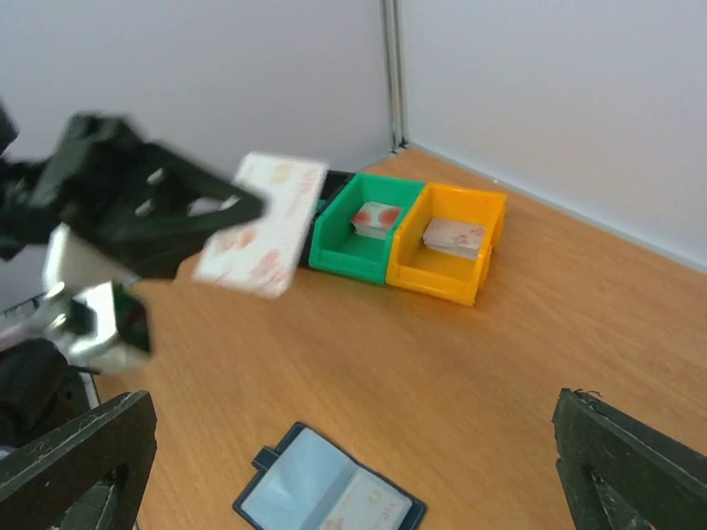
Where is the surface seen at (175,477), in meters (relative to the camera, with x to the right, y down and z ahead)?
(-0.182, 0.224, 0.447)

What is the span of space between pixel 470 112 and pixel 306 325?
0.50 metres

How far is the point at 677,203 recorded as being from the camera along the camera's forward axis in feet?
1.88

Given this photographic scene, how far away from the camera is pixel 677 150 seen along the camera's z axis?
543 millimetres

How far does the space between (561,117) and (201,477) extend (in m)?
0.68

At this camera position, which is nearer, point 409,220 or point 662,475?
point 662,475

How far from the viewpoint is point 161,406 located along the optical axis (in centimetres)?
51.5

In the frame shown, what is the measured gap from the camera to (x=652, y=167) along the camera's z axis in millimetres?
577

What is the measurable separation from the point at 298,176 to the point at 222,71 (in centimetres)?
54.2

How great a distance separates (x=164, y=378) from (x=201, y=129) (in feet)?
1.35

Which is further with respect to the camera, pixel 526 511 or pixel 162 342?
pixel 162 342

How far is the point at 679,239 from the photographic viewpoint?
0.59 metres

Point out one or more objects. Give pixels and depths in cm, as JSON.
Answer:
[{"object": "wooden table", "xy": [530, 331], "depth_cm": 52.8}]

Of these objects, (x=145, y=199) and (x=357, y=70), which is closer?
(x=145, y=199)

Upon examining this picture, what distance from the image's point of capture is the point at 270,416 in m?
0.49

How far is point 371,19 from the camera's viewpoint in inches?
32.10

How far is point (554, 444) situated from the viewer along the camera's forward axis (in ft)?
1.39

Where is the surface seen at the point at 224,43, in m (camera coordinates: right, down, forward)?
(-0.199, -0.346, 0.683)
